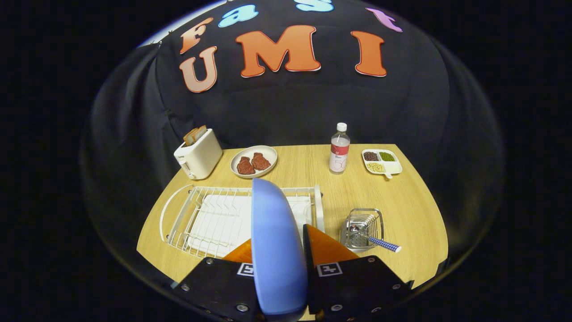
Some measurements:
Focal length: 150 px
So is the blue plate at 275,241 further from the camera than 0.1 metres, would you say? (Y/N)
N
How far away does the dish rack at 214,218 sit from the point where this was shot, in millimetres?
It's 374 millimetres away.
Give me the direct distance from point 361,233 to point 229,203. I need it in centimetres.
About 38.4 centimetres.
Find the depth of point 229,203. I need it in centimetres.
About 41.9 centimetres from the camera.
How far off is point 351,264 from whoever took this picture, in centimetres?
Roughly 6.2 centimetres from the viewpoint.
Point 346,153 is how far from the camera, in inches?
Maybe 16.3 inches.
